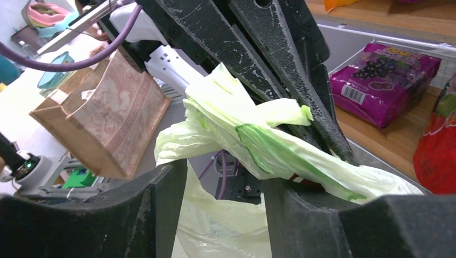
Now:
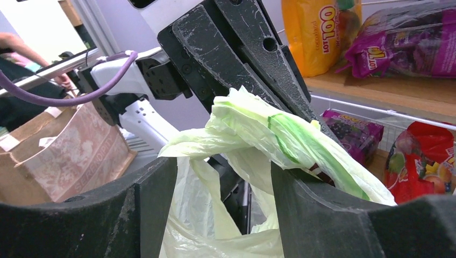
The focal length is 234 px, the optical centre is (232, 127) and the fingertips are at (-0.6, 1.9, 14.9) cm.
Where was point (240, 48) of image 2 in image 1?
[227, 5]
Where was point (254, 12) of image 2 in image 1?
out of view
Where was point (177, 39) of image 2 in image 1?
[154, 0]
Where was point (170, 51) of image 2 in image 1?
[152, 13]
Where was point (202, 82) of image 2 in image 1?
[194, 45]
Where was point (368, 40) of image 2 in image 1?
out of view
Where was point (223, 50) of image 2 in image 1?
[207, 9]
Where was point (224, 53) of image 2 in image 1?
[208, 13]
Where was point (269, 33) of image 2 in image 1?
out of view
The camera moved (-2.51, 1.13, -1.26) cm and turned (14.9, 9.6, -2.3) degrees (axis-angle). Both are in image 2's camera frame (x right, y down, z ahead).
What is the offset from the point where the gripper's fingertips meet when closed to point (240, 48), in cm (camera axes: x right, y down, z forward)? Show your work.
Match in image 1: (227, 5)
Lens distortion: small
Without the rotation = (227, 5) rotated by (-14.9, -9.6, 2.3) degrees = (193, 73)
Disparity in x = 193 - 240 = -47 px
Pixels from centre = 193 - 232 = -39 px
Depth = (focal length * move right - pixels from centre * move ahead) / disparity = (234 * (-2.51) - (-39) * (-1.26)) / (-47) = (-587.34 - 49.14) / (-47) = -636.48 / (-47) = 13.5 cm
Right of the camera = (x - centre x) * depth / focal length = (240 - 232) * 13.5 / 234 = 0.5 cm
Down from the camera = (y - centre y) * depth / focal length = (48 - 127) * 13.5 / 234 = -4.6 cm
From the fingertips = (right, down, depth) - fingertips = (0.5, -4.6, 13.5) - (-0.6, 1.9, 14.9) = (1.1, -6.5, -1.4) cm
If I closed now, would that point be between the fingertips? no
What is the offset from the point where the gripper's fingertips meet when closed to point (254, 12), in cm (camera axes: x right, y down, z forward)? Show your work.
Match in image 1: out of view, so can't triangulate
Estimated depth ~ 13.0 cm
Right of the camera = (x - centre x) * depth / focal length = (254 - 232) * 13.0 / 234 = 1.2 cm
Down from the camera = (y - centre y) * depth / focal length = (12 - 127) * 13.0 / 234 = -6.4 cm
From the fingertips = (right, down, depth) - fingertips = (1.2, -6.4, 13.0) - (-0.6, 1.9, 14.9) = (1.8, -8.3, -1.9) cm
If I closed now, would that point be between the fingertips? no
